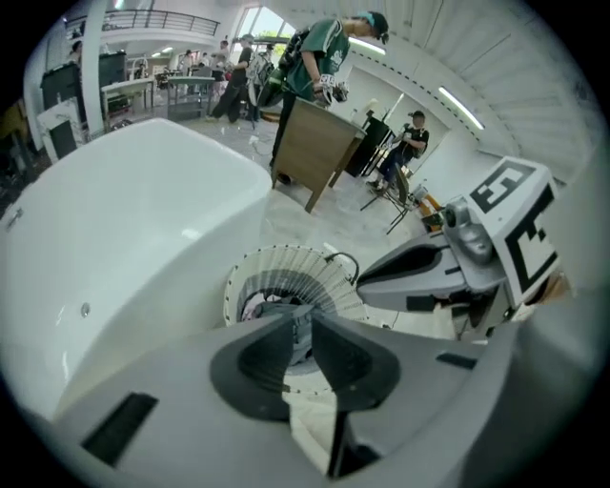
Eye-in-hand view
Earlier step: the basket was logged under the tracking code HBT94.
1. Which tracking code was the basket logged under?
The basket was logged under the tracking code HBT94.
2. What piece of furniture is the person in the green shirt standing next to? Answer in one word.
Desk
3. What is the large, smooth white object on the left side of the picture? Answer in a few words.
A white bathtub
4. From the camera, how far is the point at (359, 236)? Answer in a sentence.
The depth at the point at (359, 236) is 1316 mm.
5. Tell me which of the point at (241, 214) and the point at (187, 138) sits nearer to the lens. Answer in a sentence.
Looking at the point at (241, 214) and the point at (187, 138), the camera sits closer to the point at (241, 214).
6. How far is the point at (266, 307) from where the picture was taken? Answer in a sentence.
The depth of the point at (266, 307) is 493 mm.
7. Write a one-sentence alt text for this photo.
A fisheye view from a gripper shows a white tub, a round ribbed basket and people working in a bright indoor space.
